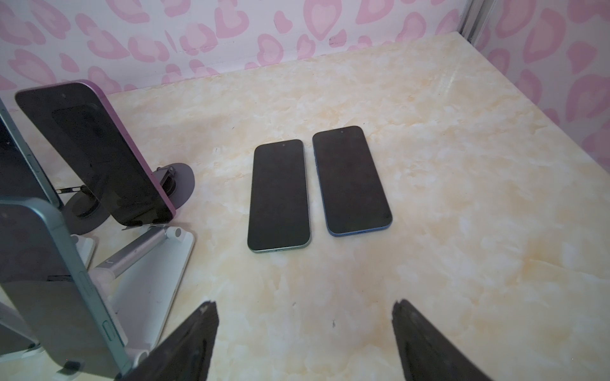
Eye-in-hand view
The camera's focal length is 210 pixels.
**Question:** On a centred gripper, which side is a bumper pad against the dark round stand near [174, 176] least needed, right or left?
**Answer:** right

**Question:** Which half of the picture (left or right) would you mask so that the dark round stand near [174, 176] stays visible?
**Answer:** right

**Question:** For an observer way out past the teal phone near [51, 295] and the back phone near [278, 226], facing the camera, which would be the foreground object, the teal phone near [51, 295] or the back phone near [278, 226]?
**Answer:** the back phone

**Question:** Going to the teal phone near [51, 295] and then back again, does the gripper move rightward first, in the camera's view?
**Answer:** no

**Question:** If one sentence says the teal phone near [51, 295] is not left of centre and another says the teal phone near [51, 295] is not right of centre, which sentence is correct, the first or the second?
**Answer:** the second

